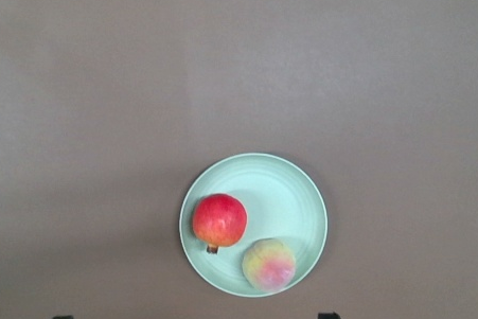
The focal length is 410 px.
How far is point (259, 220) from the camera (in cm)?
63.7
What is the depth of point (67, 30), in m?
0.61
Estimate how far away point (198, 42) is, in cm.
61.0
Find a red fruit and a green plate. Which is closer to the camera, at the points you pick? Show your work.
Red fruit: pixel (219, 217), depth ≈ 56.7 cm
Green plate: pixel (283, 202), depth ≈ 63.1 cm
Depths: 56.7 < 63.1
Answer: red fruit
